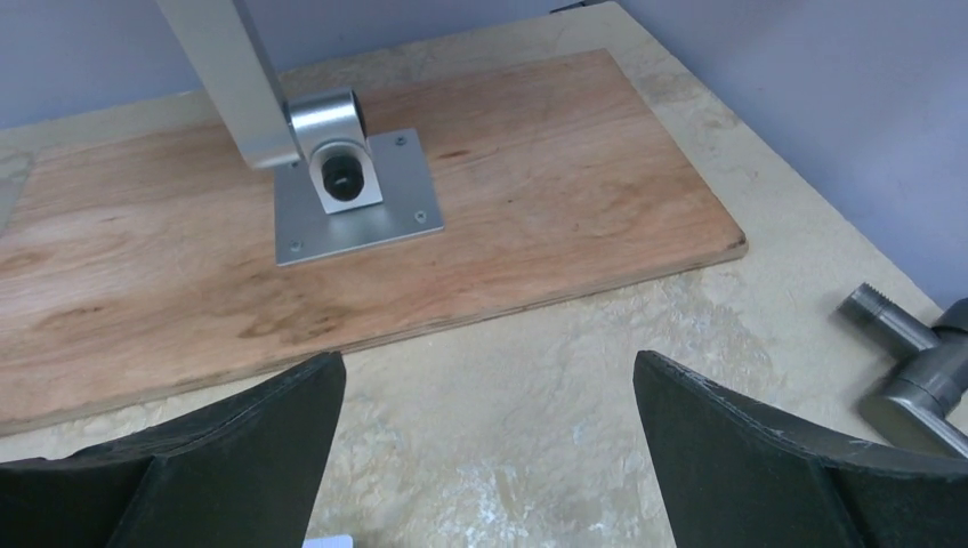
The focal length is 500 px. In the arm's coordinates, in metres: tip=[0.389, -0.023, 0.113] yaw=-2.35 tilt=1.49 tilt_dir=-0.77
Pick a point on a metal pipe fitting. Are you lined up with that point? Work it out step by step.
Metal pipe fitting: at (912, 364)
Going straight down, the gripper lands at: (502, 476)
Error right in the image ≈ 0.195 m
Error up in the image ≈ 0.041 m
Image right, in the arm's axes = (cos(yaw), sin(yaw)) = (cos(-2.35), sin(-2.35)) = (-0.703, -0.711)
Image up, in the arm's axes = (-sin(yaw), cos(yaw)) = (0.711, -0.703)
Move = error right × image right + error up × image up = 0.195 × (-0.703, -0.711) + 0.041 × (0.711, -0.703) = (-0.108, -0.167) m
Target = tip + move = (0.389, -0.023) + (-0.108, -0.167) = (0.281, -0.190) m
Length of the move = √((-0.108)² + (-0.167)²) = 0.199 m
Lined up (within 0.02 m)? 0.199 ≥ 0.02, so no
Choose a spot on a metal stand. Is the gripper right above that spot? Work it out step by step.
Metal stand: at (343, 188)
Going straight down, the gripper lands at: (502, 476)
Error right in the image ≈ -0.085 m
Error up in the image ≈ 0.141 m
Image right, in the arm's axes = (cos(yaw), sin(yaw)) = (cos(-2.35), sin(-2.35)) = (-0.703, -0.711)
Image up, in the arm's axes = (-sin(yaw), cos(yaw)) = (0.711, -0.703)
Move = error right × image right + error up × image up = -0.085 × (-0.703, -0.711) + 0.141 × (0.711, -0.703) = (0.160, -0.039) m
Target = tip + move = (0.389, -0.023) + (0.160, -0.039) = (0.549, -0.062) m
Length of the move = √(0.160² + (-0.039)²) = 0.165 m
Lined up (within 0.02 m)? 0.165 ≥ 0.02, so no
